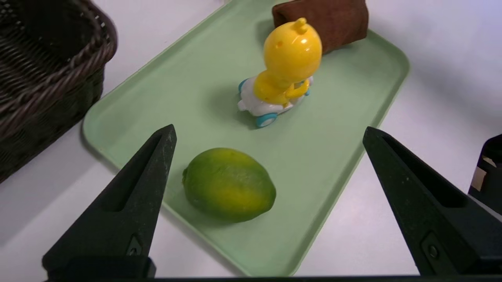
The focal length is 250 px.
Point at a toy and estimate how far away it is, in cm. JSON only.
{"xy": [274, 90], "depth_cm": 26.3}
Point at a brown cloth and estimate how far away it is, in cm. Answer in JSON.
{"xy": [337, 17], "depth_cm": 31.4}
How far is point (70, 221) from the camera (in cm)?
23.4
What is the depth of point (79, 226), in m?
0.068
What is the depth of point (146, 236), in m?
0.085
